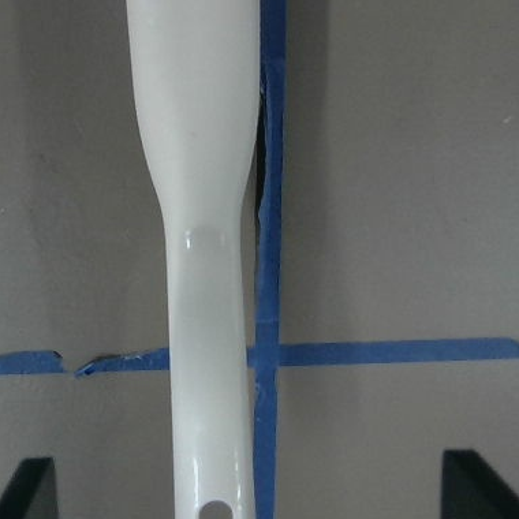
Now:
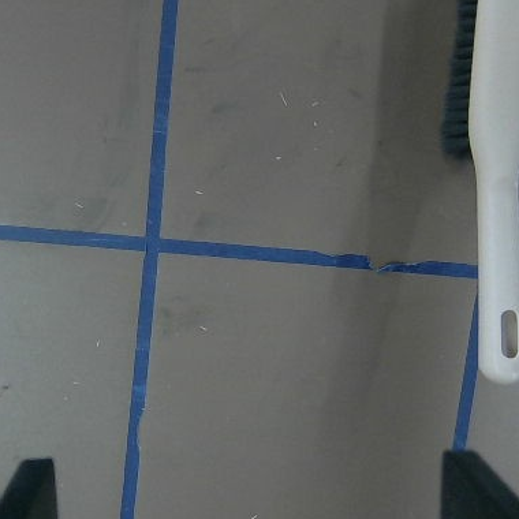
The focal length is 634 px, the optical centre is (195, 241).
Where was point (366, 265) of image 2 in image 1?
[55, 367]
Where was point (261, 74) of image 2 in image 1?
out of view
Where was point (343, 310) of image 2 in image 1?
[29, 443]
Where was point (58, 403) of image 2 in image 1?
out of view
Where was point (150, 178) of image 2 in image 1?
out of view
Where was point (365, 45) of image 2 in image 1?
out of view
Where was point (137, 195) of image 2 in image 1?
out of view
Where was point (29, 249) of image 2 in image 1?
out of view
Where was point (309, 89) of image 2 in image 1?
out of view
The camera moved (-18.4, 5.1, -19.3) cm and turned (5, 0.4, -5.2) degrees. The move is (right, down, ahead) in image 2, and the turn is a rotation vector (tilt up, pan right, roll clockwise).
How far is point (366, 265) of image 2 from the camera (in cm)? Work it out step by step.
Match in image 1: (55, 367)
Lens distortion: small
With the camera's turn undone = (55, 367) rotated by (-5, -0.4, 5.2) degrees = (34, 412)
Disparity in x = 34 - 366 = -332 px
Pixels from centre = 34 - 195 = -161 px
Depth = (focal length * move right - pixels from centre * move ahead) / disparity = (634 * (-18.4) - (-161) * (-19.3)) / (-332) = (-11665.6 - 3107.3) / (-332) = -14772.9 / (-332) = 44.5 cm
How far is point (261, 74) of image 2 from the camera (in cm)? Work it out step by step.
Match in image 1: out of view, so can't triangulate
Depth by eye ≈ 42.3 cm
